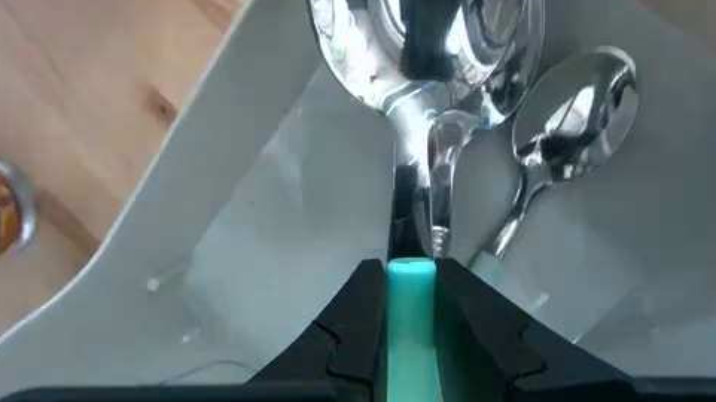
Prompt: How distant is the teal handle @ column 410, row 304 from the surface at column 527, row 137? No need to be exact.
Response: 70 millimetres

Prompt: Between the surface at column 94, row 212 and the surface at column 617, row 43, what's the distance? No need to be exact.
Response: 194 millimetres

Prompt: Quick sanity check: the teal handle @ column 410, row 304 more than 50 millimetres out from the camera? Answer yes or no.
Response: yes

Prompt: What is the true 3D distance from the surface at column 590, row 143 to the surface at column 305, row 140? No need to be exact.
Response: 89 millimetres

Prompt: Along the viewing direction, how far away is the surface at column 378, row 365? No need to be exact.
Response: 74 millimetres

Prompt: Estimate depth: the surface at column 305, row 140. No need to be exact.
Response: 165 millimetres

